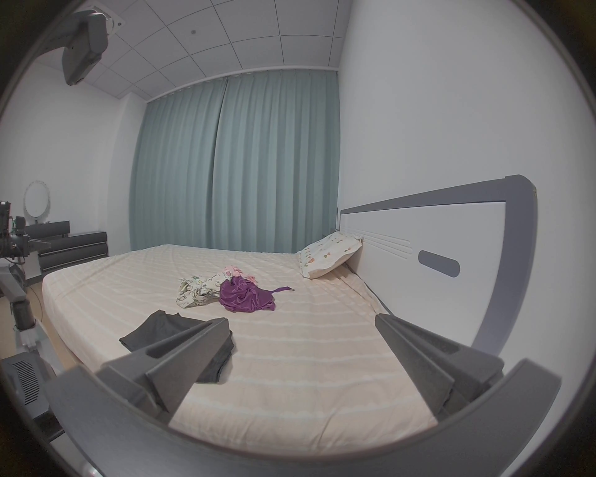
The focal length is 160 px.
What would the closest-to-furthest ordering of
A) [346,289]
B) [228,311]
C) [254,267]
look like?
[228,311], [346,289], [254,267]

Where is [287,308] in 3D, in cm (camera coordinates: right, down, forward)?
(-4.1, 27.7, 61.7)

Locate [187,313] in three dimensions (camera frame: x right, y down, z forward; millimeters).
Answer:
(-408, 278, 497)

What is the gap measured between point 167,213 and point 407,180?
8.698ft

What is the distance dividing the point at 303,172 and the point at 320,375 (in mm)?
1863

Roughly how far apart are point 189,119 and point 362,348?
9.840 feet

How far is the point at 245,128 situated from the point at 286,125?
1.748 feet

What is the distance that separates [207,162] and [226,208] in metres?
0.683

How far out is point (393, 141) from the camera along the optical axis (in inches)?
22.16

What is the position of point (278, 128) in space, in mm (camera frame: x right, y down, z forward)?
(-235, -1365, 1739)

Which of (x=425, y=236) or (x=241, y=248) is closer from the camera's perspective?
(x=425, y=236)

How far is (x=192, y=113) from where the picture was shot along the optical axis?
1.704 metres

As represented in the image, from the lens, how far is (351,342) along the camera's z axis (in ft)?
1.378

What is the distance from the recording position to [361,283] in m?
0.814

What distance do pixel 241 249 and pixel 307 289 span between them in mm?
1365

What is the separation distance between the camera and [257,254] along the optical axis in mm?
1522

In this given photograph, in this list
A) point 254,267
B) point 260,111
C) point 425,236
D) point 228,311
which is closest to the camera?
point 425,236

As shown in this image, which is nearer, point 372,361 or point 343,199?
point 372,361

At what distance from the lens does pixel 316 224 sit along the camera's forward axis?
192.6 cm

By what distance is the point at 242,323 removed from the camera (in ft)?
1.639

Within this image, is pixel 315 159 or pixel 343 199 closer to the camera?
pixel 343 199

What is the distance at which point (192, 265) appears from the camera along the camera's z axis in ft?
3.413

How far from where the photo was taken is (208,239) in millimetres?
1933
